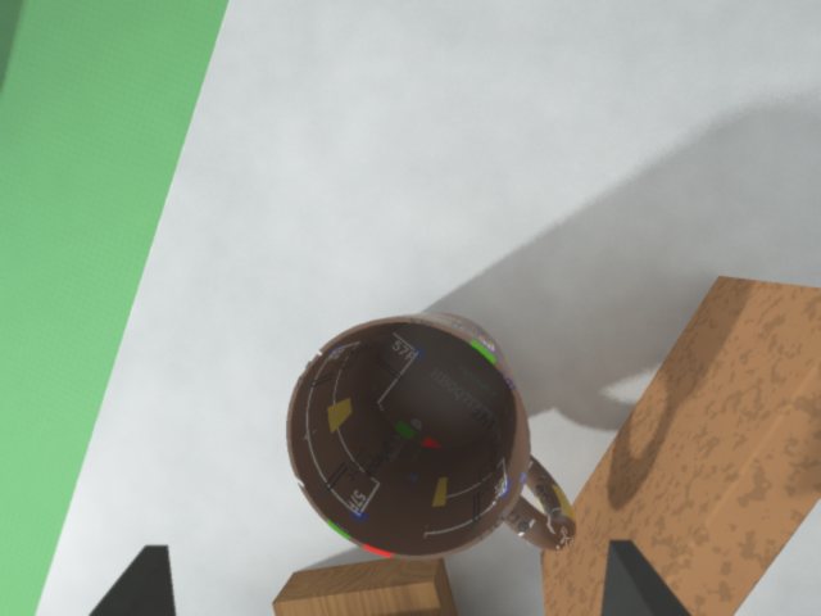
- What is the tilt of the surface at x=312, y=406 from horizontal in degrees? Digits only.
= 85
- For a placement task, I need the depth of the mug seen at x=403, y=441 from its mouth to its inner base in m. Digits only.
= 0.074
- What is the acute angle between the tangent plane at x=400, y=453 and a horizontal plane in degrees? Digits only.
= 84
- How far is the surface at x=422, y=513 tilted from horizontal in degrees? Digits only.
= 85
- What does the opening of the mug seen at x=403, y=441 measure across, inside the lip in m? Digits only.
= 0.071
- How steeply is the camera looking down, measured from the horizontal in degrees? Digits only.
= 78
